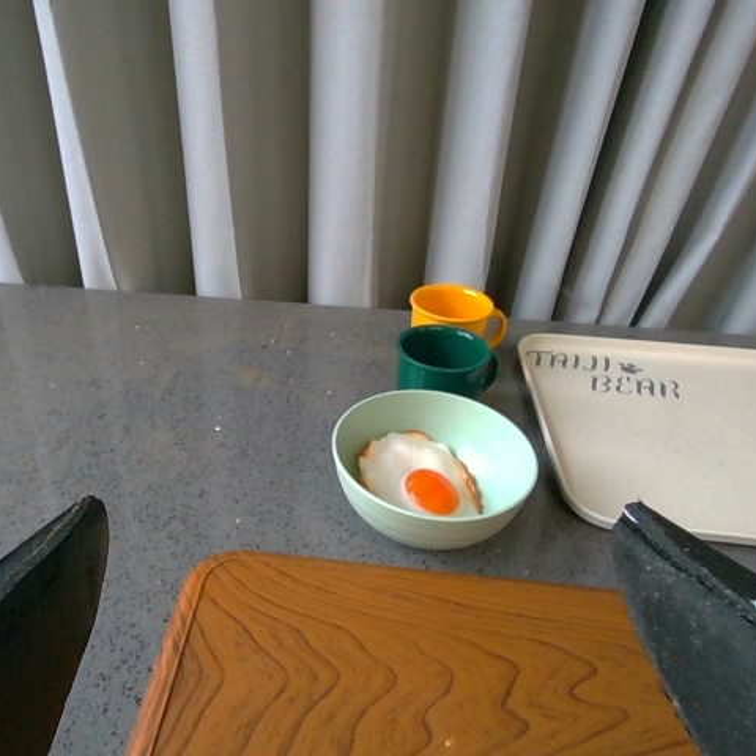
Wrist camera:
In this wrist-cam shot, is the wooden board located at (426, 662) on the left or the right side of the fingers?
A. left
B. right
B. right
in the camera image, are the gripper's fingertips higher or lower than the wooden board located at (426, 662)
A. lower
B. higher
B. higher
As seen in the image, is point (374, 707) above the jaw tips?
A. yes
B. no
B. no
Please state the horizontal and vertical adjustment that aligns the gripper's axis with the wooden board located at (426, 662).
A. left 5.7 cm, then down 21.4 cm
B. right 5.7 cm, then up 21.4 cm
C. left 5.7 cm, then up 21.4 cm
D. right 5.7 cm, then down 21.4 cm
D. right 5.7 cm, then down 21.4 cm
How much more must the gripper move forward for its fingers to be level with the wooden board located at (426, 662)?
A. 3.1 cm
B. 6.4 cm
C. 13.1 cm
C. 13.1 cm
